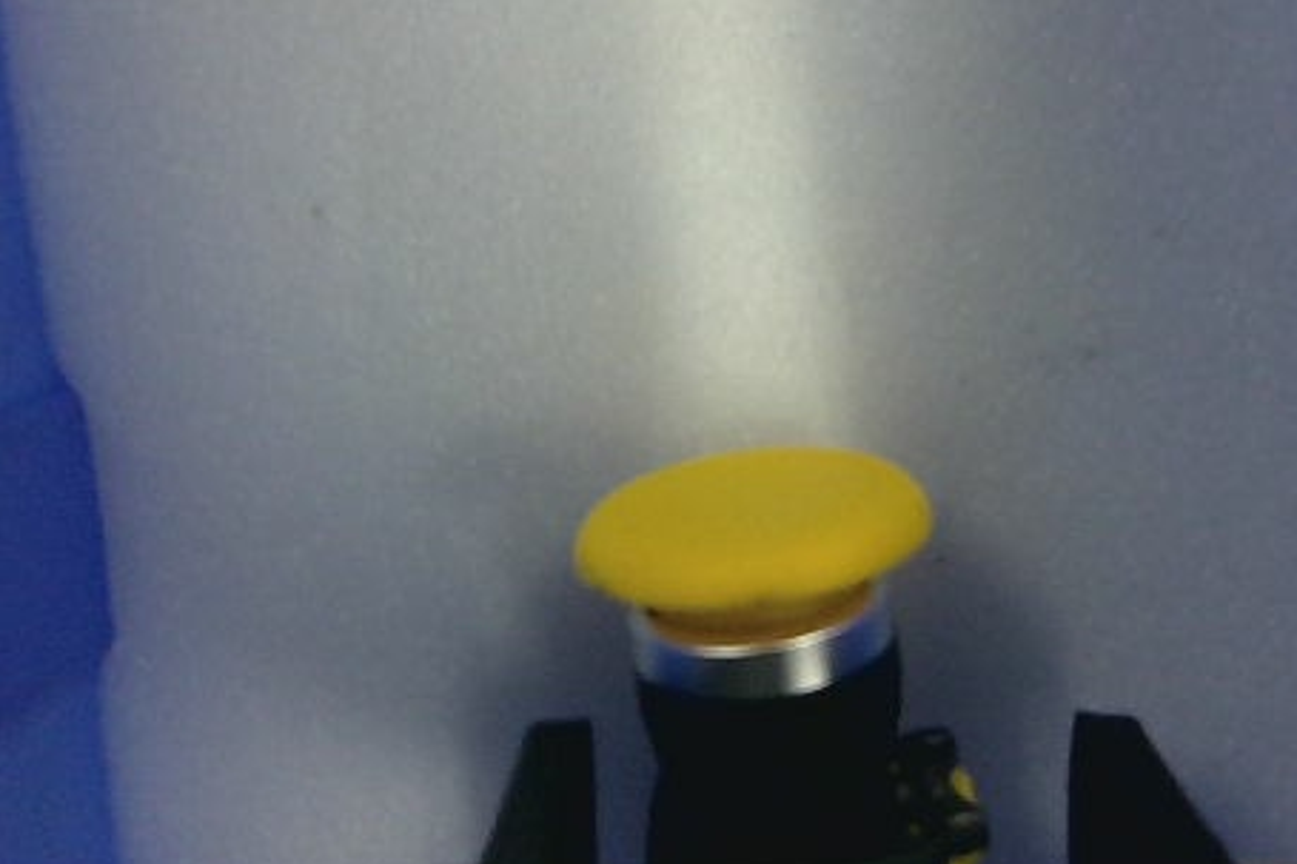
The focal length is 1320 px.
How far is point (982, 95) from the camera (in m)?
0.161
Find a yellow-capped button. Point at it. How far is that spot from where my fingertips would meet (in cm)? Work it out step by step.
Where the fingertips would meet: pixel (832, 797), depth ≈ 16.0 cm
Yellow-capped button: pixel (748, 537), depth ≈ 13.9 cm
Ahead = object depth − fingertip depth = 13.9 − 16.0 = -2.1 cm
Right of the fingertips ≈ -1.0 cm
Down from the fingertips ≈ -3.5 cm
Total distance = √(ahead² + right² + down²) = √((-2.1)² + (-1.0)² + (-3.5)²) = 4.2 cm
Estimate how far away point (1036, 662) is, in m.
0.168
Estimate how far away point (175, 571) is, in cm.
16.4
